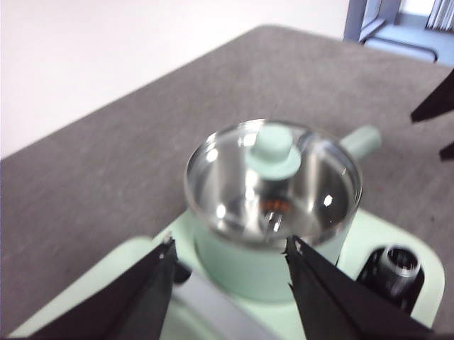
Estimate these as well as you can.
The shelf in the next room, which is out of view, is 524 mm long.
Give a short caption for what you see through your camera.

Mint-green pot on a pale tray

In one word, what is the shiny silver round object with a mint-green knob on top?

Lid

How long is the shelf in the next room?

The shelf in the next room is 524 mm long.

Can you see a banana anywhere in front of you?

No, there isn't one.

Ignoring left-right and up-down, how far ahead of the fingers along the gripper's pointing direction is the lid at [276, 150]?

13.6 cm.

